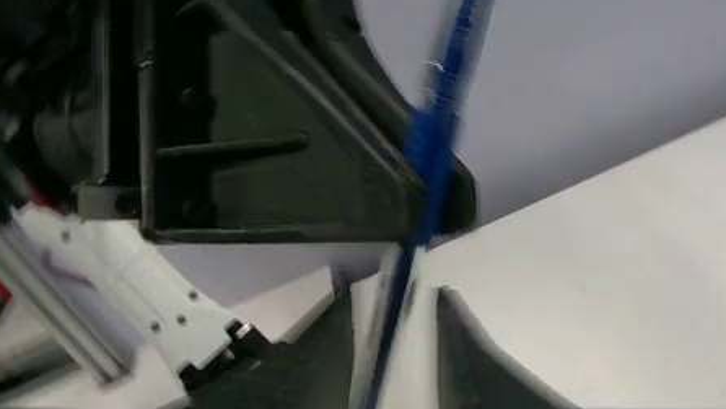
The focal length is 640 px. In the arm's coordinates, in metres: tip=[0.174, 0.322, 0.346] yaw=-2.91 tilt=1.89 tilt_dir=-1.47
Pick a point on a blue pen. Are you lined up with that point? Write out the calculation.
Blue pen: at (427, 162)
Where the gripper would land if it went straight down: (392, 304)
Gap right in the image: about 0.019 m
Gap up in the image: about 0.004 m
Image right, in the arm's axes = (cos(yaw), sin(yaw)) = (cos(-2.91), sin(-2.91)) = (-0.973, -0.230)
Image up, in the arm's axes = (-sin(yaw), cos(yaw)) = (0.230, -0.973)
Move = gap right * image right + gap up * image up = 0.019 * (-0.973, -0.230) + 0.004 * (0.230, -0.973) = (-0.018, -0.008) m
Target = tip + move = (0.174, 0.322) + (-0.018, -0.008) = (0.156, 0.314) m
Length of the move = sqrt((-0.018)^2 + (-0.008)^2) = 0.01970 m
Lined up (within 0.02 m)? 0.01970 < 0.02, so yes
